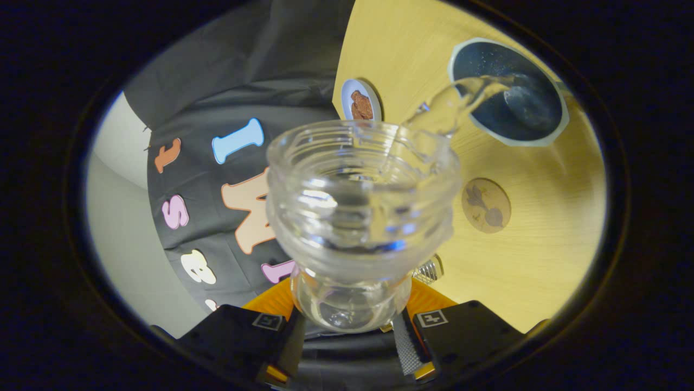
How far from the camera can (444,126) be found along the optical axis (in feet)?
0.652

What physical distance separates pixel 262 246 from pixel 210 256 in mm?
328

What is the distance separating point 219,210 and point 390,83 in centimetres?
84.4

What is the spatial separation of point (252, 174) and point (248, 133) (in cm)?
23.8

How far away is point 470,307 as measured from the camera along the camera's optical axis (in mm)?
62

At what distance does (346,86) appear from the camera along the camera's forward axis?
1.135 feet

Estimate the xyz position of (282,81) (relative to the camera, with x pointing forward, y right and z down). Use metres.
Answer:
(0.669, -0.363, -0.725)

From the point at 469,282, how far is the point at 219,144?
3.570 feet

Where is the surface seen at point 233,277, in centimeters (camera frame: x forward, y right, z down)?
(65.7, -57.9, 42.0)

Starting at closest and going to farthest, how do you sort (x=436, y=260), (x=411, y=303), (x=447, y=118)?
(x=411, y=303) → (x=447, y=118) → (x=436, y=260)

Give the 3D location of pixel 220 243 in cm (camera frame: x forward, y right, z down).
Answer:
(65.0, -62.0, 21.9)

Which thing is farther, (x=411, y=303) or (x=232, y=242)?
(x=232, y=242)

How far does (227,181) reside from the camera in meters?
0.664

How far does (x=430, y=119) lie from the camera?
216mm

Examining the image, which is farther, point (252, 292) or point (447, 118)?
point (252, 292)

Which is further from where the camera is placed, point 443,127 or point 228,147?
point 228,147

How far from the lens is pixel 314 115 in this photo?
2.307 ft

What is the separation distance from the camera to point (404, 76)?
0.203 metres

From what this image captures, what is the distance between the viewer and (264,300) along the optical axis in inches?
3.40

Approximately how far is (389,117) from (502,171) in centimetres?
24.3

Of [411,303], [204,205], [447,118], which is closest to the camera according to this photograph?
[411,303]

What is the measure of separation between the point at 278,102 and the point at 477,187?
0.894 m

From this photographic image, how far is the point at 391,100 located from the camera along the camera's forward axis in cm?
27.1
